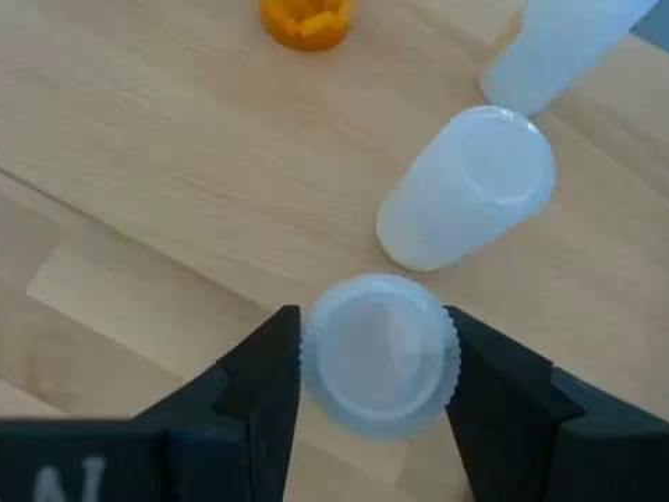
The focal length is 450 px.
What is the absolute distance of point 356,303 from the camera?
0.089m

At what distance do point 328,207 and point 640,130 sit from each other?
0.145m

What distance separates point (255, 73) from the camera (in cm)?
17.7

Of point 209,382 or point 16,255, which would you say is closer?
point 209,382

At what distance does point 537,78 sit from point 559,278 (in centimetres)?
7.7

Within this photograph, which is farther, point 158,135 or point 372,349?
point 158,135

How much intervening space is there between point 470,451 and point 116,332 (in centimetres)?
25.4

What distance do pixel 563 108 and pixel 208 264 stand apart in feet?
0.532

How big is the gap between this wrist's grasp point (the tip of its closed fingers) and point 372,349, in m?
0.022

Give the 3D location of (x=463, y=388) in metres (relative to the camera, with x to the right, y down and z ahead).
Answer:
(0.025, 0.027, 0.089)

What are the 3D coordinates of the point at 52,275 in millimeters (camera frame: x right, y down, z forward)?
(-179, 15, 282)

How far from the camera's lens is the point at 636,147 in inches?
7.71

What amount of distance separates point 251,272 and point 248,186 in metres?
0.032

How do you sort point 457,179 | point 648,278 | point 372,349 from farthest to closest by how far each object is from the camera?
1. point 648,278
2. point 457,179
3. point 372,349

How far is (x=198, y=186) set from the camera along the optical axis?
16.2 centimetres

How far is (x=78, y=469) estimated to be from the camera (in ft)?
0.112

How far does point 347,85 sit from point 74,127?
0.341ft

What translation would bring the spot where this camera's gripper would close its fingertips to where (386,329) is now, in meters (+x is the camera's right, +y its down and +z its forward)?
(0.001, -0.002, -0.021)

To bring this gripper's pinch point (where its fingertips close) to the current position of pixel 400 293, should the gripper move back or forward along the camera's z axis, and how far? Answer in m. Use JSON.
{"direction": "back", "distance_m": 0.020}

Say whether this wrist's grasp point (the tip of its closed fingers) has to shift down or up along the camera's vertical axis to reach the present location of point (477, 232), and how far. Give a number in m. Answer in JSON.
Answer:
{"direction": "up", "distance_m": 0.023}

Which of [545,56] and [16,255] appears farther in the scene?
[16,255]

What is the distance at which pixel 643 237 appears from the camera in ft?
0.608

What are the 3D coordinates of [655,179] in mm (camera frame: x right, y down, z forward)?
(137, -31, 193)

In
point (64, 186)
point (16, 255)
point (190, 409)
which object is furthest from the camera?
point (16, 255)

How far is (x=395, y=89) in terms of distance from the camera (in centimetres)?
18.5

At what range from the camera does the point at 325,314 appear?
0.295ft

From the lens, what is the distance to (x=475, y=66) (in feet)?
0.638
